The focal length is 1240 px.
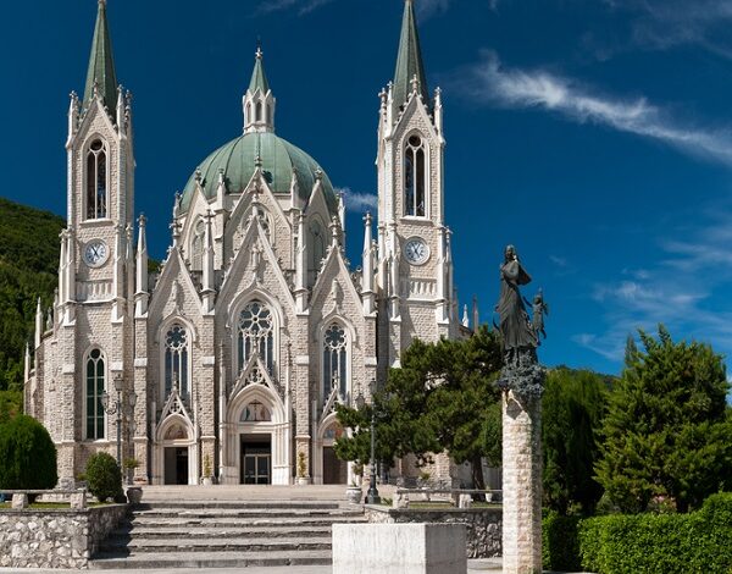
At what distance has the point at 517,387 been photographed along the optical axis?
29.3 meters

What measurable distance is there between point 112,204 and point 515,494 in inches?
1469

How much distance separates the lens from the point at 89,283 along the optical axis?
6044 cm

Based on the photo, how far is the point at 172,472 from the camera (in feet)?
194

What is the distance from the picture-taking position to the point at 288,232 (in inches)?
2591

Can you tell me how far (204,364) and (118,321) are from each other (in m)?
4.57

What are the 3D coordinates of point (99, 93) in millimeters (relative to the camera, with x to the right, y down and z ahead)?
(-13467, -9769, 62781)

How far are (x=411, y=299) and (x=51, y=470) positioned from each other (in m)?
24.3

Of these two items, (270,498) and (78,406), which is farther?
(78,406)

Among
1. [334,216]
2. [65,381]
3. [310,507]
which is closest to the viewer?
[310,507]

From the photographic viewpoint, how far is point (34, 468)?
39.7 meters

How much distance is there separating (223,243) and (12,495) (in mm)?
29437

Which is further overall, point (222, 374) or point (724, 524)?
point (222, 374)

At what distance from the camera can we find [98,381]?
5941 cm

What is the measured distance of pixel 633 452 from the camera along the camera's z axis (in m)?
31.6

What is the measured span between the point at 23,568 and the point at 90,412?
24797 millimetres

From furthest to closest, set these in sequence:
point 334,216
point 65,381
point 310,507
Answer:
point 334,216 → point 65,381 → point 310,507

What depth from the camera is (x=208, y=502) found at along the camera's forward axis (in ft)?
135

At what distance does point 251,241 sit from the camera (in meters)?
61.2

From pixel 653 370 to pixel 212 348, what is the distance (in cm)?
3073

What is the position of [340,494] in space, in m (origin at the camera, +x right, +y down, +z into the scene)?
(-0.93, 7.72, 46.38)

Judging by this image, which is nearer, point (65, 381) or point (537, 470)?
point (537, 470)

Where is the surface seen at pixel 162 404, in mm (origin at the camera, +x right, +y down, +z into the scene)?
(-9629, 5581, 58906)
